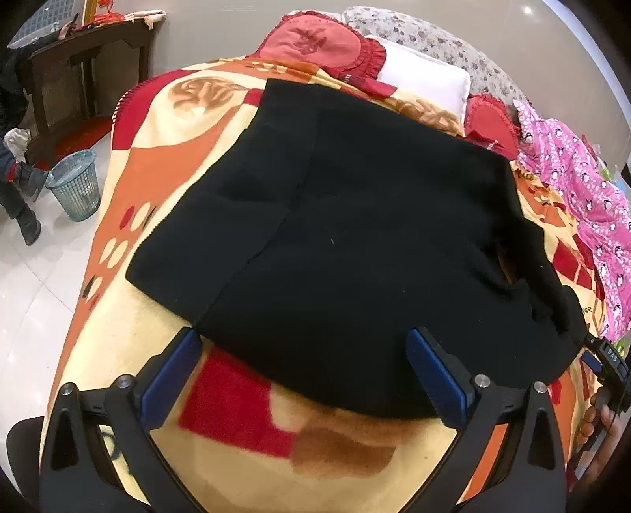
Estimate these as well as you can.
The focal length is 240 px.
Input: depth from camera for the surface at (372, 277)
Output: Looks like 13.8 centimeters.
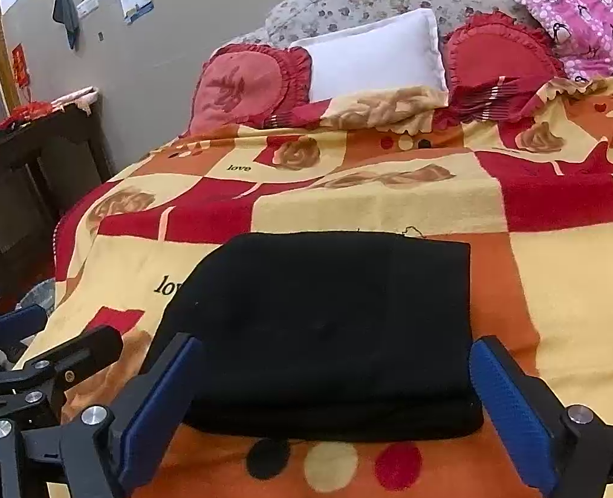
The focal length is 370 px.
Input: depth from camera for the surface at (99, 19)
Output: Looks like 138.1 centimeters.
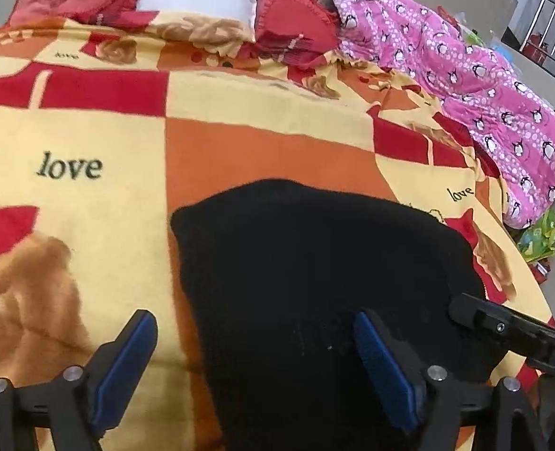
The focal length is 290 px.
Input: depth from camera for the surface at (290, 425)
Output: Looks like 9.2 centimeters.
